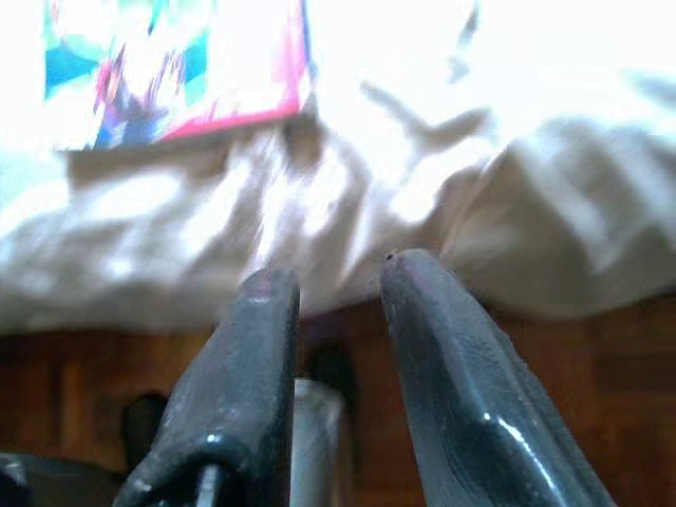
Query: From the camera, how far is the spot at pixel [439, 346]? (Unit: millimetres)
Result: 64
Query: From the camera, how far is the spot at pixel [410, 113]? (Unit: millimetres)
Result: 226
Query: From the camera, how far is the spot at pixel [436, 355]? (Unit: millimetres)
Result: 64
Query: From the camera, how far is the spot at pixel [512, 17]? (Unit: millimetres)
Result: 219
